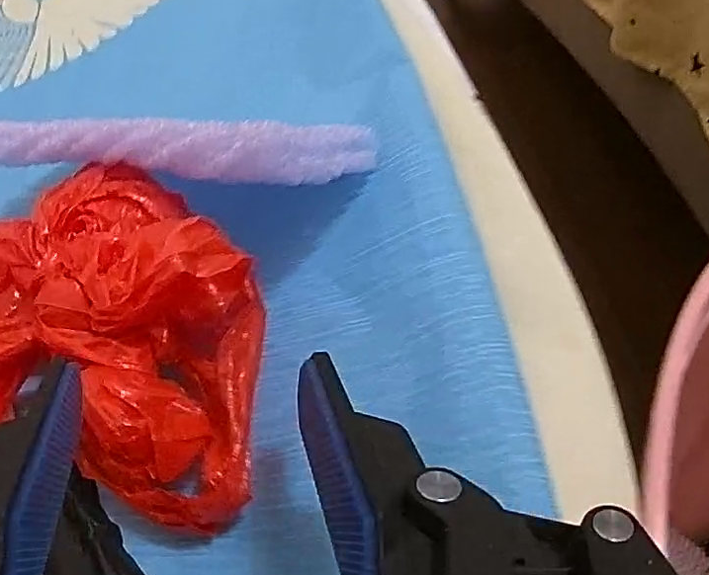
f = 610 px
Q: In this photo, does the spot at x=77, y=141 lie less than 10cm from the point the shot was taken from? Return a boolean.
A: false
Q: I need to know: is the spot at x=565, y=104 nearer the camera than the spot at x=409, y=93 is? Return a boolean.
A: false
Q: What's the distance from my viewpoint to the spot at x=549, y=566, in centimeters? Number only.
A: 7.5
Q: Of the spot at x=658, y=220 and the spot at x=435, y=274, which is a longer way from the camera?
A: spot at x=658, y=220
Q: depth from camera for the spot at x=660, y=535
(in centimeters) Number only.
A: 13.0
